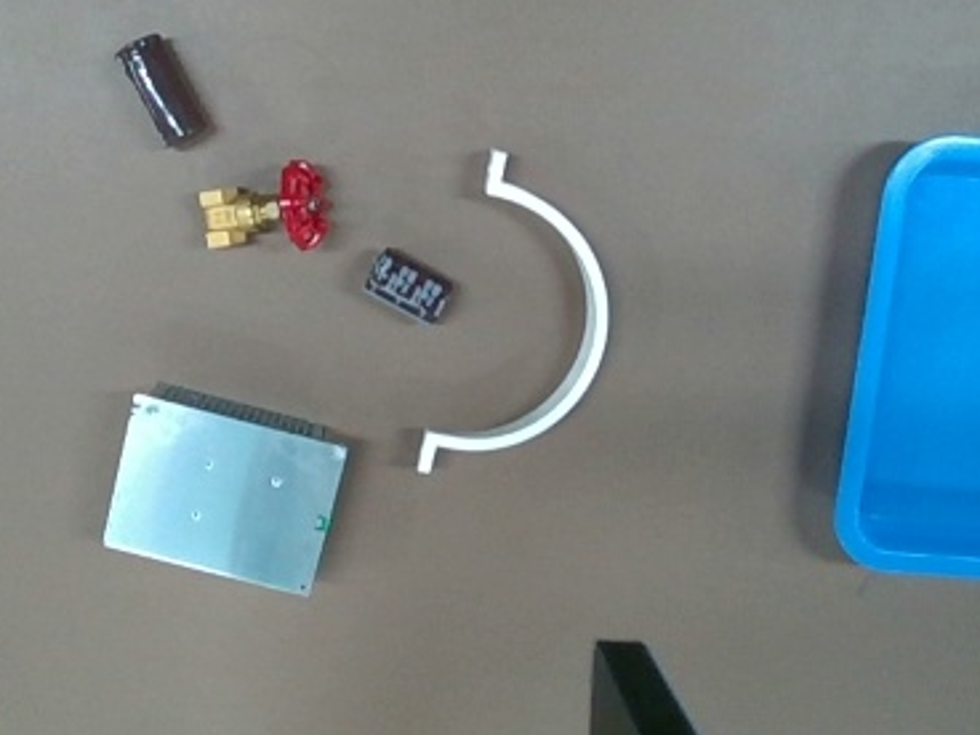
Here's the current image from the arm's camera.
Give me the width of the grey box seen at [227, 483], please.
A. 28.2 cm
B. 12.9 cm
B
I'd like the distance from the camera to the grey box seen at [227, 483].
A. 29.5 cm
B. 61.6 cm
B
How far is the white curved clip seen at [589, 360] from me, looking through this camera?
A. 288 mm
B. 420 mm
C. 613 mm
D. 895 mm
C
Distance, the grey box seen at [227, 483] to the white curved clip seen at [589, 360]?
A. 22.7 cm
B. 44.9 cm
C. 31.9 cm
A
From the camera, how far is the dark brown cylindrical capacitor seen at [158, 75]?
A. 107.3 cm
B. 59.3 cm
B
